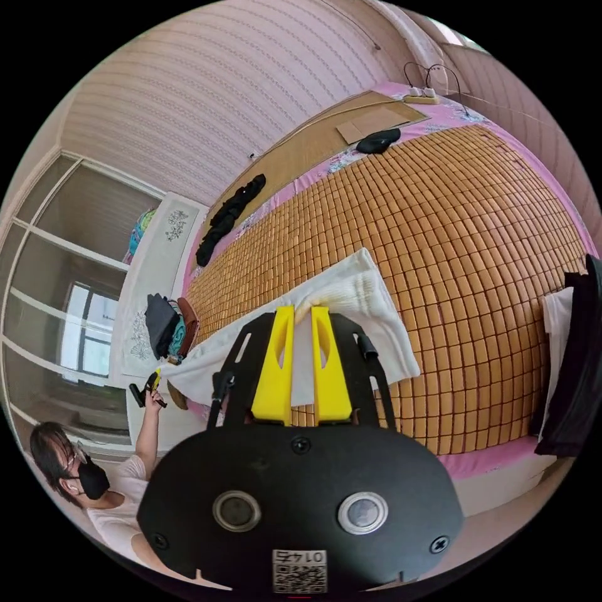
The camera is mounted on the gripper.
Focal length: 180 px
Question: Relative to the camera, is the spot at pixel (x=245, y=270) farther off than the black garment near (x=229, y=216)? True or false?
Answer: False

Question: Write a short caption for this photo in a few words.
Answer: Gripper over clothing in a bedroom

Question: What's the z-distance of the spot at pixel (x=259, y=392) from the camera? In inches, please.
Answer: 2.6 in

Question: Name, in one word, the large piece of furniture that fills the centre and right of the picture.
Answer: Bed

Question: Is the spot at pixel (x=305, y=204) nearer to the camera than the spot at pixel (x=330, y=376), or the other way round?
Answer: The spot at pixel (x=330, y=376)

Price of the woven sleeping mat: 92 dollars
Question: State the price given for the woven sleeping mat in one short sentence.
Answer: The woven sleeping mat costs 92 dollars.

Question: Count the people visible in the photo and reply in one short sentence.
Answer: There is one person visible.

